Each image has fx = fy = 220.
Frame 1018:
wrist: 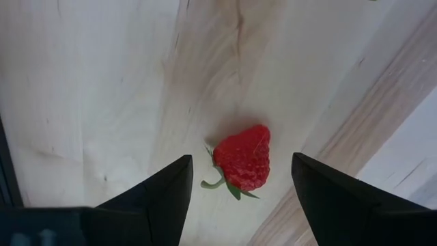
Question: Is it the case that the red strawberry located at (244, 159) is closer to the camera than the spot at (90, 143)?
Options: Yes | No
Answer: Yes

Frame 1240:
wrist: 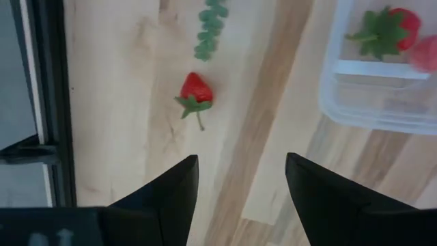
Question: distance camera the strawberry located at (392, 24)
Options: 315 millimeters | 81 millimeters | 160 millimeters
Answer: 160 millimeters

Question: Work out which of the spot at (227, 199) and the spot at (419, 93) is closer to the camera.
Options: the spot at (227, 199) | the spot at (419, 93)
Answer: the spot at (419, 93)

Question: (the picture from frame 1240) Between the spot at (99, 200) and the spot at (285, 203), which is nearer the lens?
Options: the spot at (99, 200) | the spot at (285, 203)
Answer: the spot at (285, 203)

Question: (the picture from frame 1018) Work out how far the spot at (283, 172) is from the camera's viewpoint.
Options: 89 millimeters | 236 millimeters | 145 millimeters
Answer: 145 millimeters

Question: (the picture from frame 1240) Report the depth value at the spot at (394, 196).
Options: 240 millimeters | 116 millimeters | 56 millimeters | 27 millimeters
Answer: 240 millimeters

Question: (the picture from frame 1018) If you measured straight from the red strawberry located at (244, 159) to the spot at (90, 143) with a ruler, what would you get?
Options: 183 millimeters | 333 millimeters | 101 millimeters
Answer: 101 millimeters

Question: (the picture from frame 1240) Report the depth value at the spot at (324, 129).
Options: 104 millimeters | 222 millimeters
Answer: 222 millimeters

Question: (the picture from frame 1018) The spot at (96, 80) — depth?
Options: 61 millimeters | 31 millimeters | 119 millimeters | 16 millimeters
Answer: 119 millimeters

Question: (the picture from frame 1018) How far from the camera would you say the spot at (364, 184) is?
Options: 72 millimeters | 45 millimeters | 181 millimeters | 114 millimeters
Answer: 72 millimeters

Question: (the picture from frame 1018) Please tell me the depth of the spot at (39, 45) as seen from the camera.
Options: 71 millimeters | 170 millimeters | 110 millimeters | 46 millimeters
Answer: 110 millimeters

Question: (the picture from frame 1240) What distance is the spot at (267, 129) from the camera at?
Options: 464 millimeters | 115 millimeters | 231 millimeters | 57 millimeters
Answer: 231 millimeters

